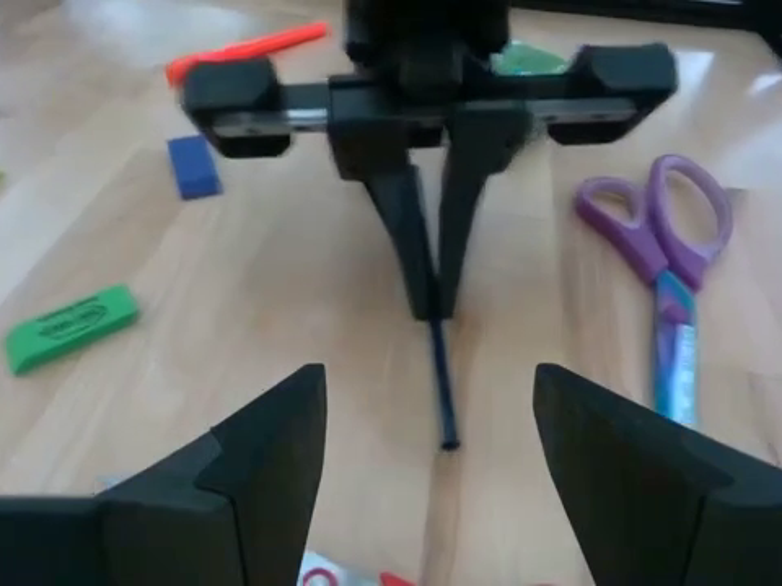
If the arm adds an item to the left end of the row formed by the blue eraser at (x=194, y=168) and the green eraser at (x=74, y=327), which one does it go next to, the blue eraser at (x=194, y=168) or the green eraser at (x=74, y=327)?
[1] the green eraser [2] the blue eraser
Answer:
1
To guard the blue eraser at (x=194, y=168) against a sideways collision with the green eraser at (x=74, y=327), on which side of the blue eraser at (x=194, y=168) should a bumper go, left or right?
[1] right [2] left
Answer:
2
